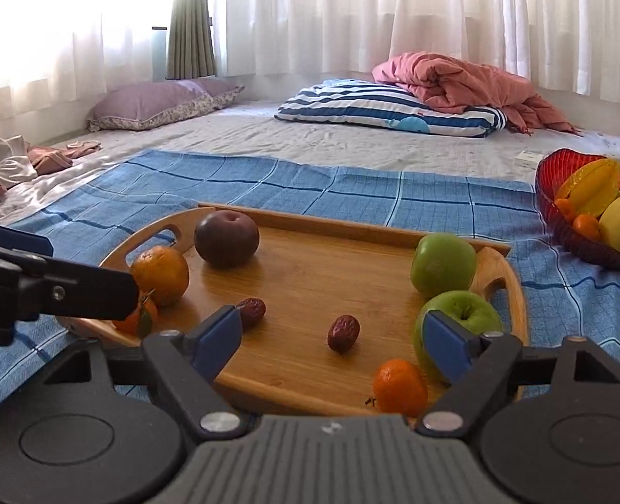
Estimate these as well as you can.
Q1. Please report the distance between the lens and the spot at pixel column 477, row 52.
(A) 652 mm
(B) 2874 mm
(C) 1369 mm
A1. C

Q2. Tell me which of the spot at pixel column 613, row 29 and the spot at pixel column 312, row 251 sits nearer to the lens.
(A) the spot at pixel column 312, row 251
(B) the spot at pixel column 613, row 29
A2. A

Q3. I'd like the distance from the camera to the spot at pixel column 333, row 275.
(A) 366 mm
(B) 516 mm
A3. A

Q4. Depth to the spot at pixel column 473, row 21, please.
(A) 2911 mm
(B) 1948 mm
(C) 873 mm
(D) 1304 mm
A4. D

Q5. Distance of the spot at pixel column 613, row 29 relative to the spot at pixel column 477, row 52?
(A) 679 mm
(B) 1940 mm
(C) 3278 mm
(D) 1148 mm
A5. A

